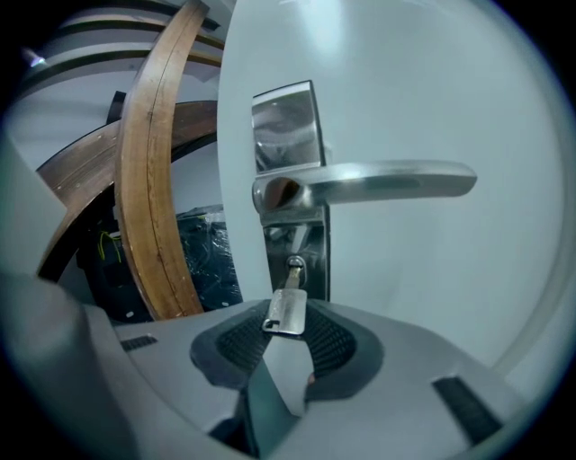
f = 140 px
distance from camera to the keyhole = 5.4 inches
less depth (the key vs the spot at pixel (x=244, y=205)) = The key
